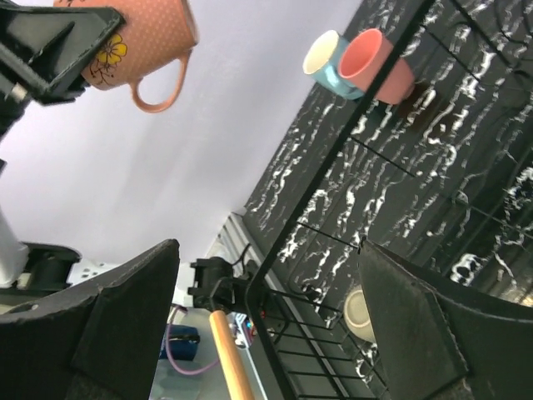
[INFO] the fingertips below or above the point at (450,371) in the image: Above.
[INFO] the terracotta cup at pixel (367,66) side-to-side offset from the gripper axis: 14.0 centimetres to the right.
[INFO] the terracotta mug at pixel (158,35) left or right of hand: Left.
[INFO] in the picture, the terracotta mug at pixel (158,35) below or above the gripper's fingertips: Above.
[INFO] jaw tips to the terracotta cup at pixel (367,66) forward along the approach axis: 35.6 centimetres.
